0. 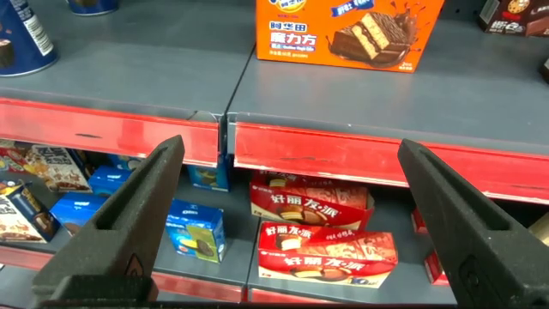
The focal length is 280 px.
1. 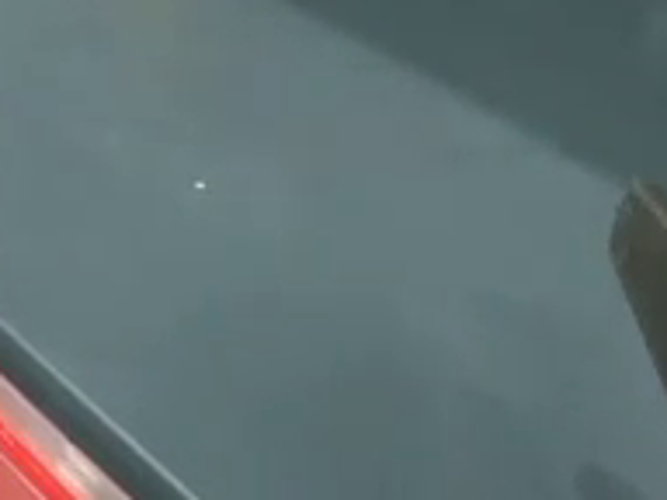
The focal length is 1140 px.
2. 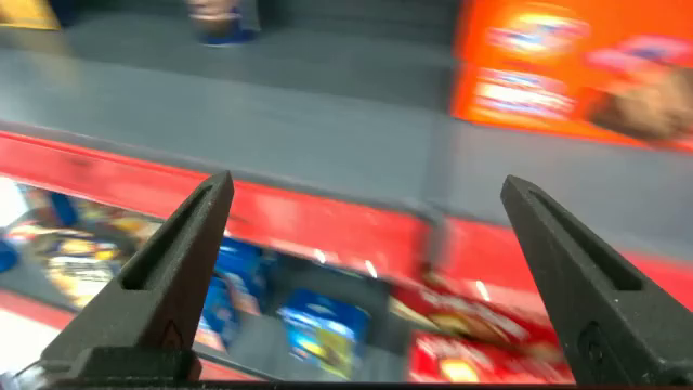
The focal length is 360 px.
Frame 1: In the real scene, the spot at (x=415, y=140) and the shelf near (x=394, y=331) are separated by 5 centimeters, point to point.
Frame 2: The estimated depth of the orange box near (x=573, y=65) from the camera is 20 centimeters.
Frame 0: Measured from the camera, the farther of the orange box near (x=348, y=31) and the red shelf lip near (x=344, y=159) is the orange box.
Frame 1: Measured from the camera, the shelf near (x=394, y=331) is 19 centimeters away.
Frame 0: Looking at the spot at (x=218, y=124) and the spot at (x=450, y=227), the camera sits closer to the spot at (x=450, y=227).
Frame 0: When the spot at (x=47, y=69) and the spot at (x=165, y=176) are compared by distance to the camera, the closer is the spot at (x=165, y=176).
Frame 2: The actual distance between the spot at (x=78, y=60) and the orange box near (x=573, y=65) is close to 43 centimeters.
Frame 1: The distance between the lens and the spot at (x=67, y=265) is 19 centimeters.
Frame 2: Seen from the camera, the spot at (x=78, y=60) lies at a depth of 34 centimeters.
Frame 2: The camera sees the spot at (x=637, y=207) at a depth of 19 centimeters.
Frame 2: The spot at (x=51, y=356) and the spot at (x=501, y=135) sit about 25 centimeters from each other.
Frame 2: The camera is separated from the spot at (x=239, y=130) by 25 centimeters.
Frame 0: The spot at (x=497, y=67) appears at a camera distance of 28 centimeters.
